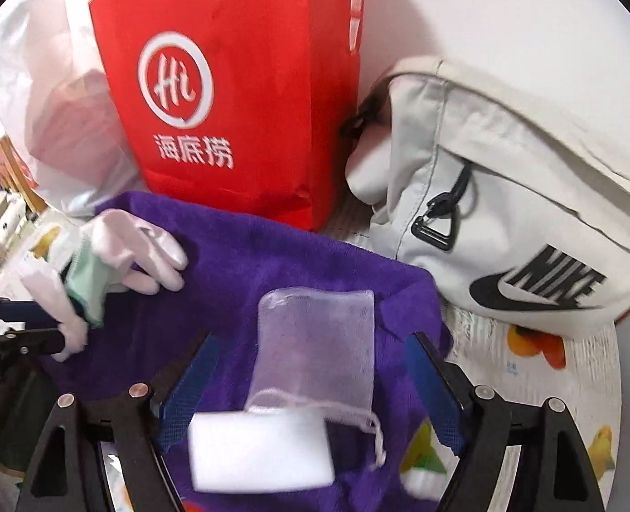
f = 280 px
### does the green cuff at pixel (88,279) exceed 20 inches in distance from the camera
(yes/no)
No.

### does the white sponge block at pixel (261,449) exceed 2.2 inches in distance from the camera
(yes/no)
Yes.

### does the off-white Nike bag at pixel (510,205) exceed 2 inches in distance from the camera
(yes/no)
Yes.

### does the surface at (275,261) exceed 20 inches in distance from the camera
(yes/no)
No.

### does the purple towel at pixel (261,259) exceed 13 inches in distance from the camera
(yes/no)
No.

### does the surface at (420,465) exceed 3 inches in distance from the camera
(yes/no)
Yes.

